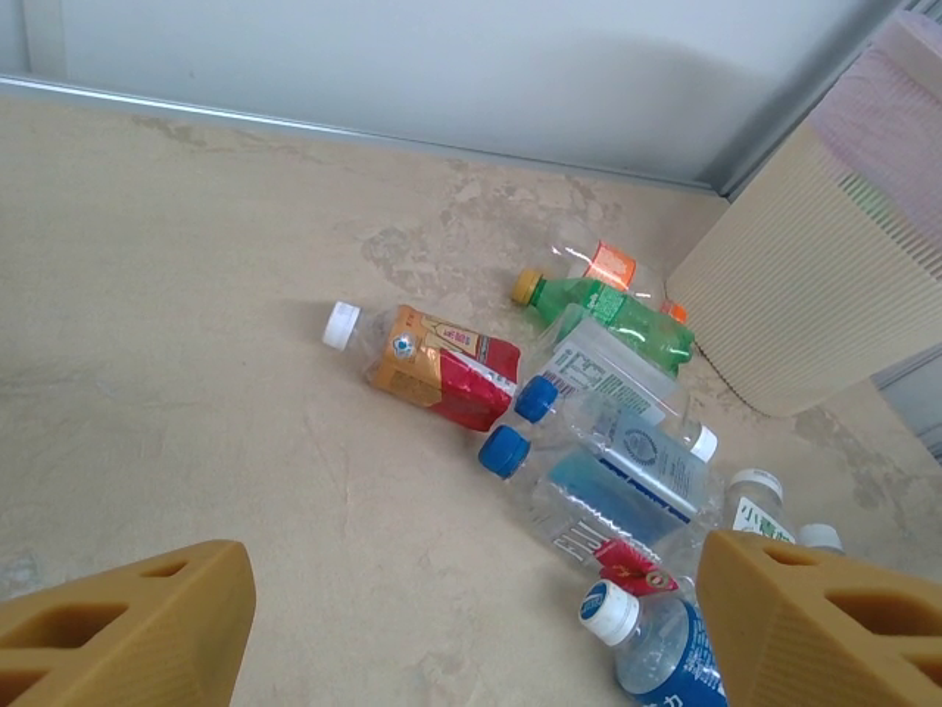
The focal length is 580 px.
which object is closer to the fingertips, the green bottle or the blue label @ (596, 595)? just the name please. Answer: The blue label
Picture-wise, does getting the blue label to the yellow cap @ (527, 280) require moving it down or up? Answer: Up
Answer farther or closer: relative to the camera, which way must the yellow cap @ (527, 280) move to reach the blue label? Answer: Closer
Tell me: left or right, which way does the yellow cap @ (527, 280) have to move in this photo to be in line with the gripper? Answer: Left
